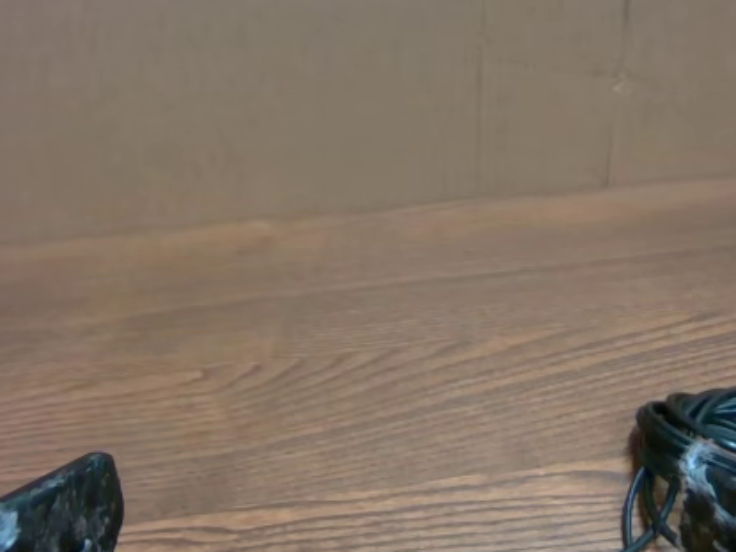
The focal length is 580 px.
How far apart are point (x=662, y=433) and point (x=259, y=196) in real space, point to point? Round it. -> 46 centimetres.
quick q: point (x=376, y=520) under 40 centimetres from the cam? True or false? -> True.
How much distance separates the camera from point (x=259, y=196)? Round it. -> 62 centimetres.
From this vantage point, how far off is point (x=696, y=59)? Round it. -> 57 centimetres.
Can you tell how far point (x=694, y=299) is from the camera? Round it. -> 42 centimetres.
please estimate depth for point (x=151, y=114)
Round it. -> 57 centimetres.
